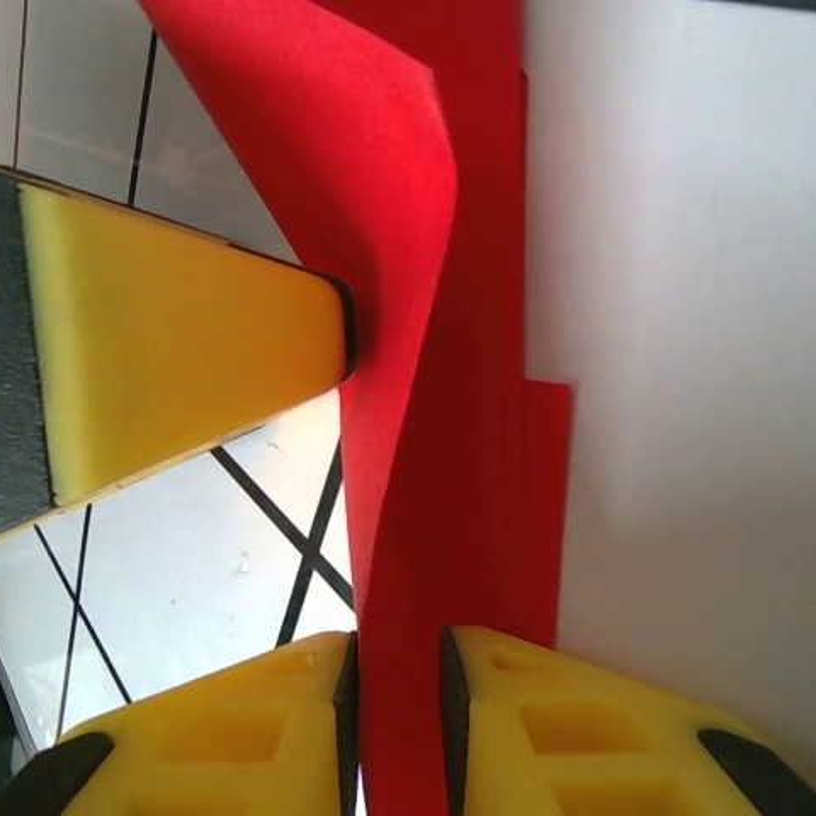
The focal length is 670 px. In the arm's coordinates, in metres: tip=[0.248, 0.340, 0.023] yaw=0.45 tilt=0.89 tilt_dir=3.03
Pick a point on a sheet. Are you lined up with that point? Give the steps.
Sheet: at (405, 255)
Where the gripper would land if lowered vertically: (402, 662)
Gap right in the image ≈ 0.001 m
Gap up in the image ≈ 0.056 m
Image right, in the arm's axes = (cos(yaw), sin(yaw)) = (cos(0.45), sin(0.45)) = (0.900, 0.435)
Image up, in the arm's axes = (-sin(yaw), cos(yaw)) = (-0.435, 0.900)
Move = gap right × image right + gap up × image up = 0.001 × (0.900, 0.435) + 0.056 × (-0.435, 0.900) = (-0.023, 0.051) m
Goal = tip + move = (0.248, 0.340) + (-0.023, 0.051) = (0.225, 0.391) m
Length of the move = √((-0.023)² + 0.051²) = 0.056 m
Lined up (within 0.02 m)? 0.056 ≥ 0.02, so no
